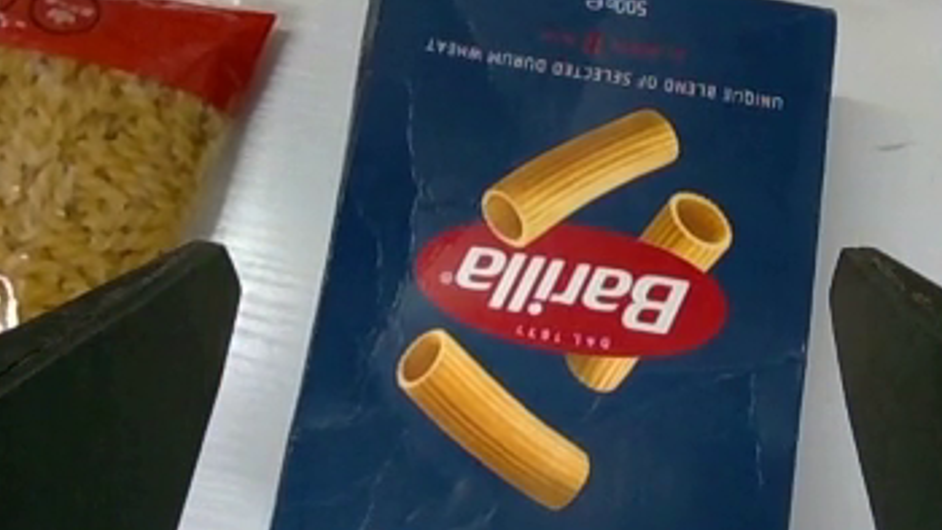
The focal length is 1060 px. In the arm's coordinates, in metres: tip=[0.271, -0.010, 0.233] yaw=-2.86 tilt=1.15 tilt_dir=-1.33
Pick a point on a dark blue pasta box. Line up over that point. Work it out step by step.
Dark blue pasta box: pixel (558, 356)
Where the gripper would land: (494, 350)
Offset right in the picture ≈ 0.017 m
Offset up in the picture ≈ -0.002 m
Picture right, in the arm's axes = (cos(yaw), sin(yaw)) = (cos(-2.86), sin(-2.86)) = (-0.961, -0.278)
Picture up, in the arm's axes = (-sin(yaw), cos(yaw)) = (0.278, -0.961)
Move = offset right · picture right + offset up · picture up = 0.017 · (-0.961, -0.278) + (-0.002) · (0.278, -0.961) = (-0.017, -0.003) m
Target = tip + move = (0.271, -0.010) + (-0.017, -0.003) = (0.254, -0.013) m
Distance to move = √((-0.017)² + (-0.003)²) = 0.017 m
Lined up before the move (within 0.02 m)? 0.017 < 0.02, so yes
